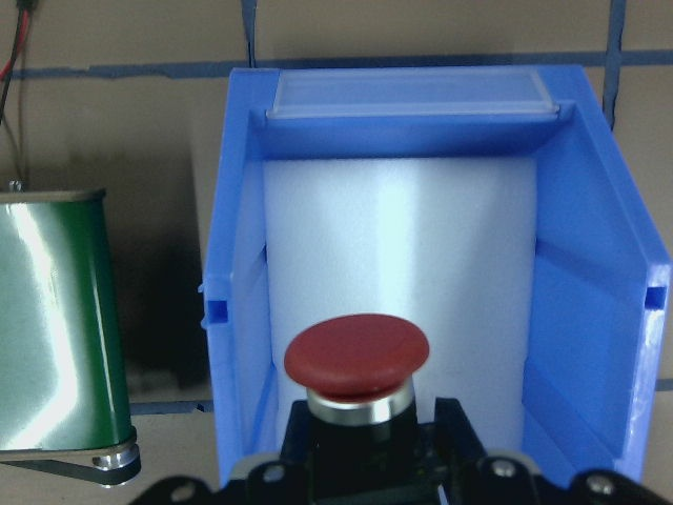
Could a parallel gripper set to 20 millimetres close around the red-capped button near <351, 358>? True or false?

false

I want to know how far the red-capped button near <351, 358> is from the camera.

Around 13.6 centimetres.

